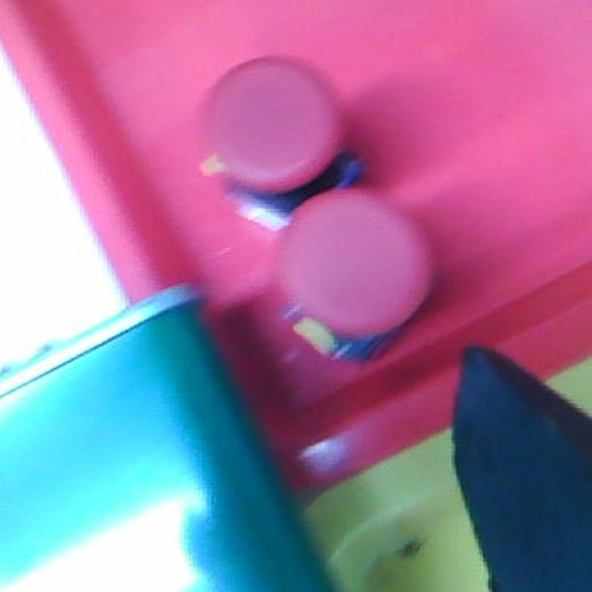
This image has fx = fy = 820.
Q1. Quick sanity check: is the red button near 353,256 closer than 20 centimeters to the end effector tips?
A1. yep

